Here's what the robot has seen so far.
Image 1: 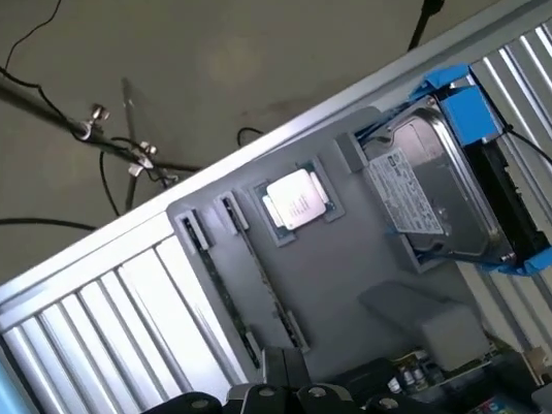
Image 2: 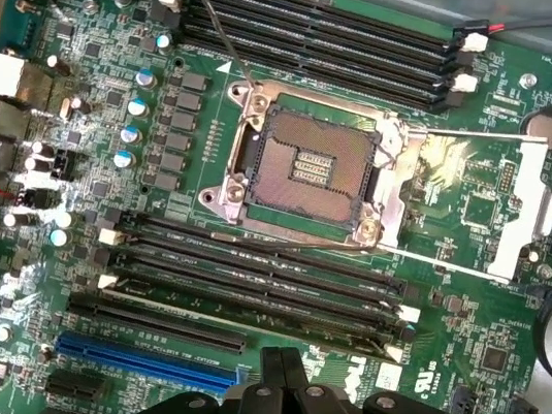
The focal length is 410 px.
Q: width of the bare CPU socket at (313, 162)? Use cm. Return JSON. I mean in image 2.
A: {"answer_cm": 5.8}
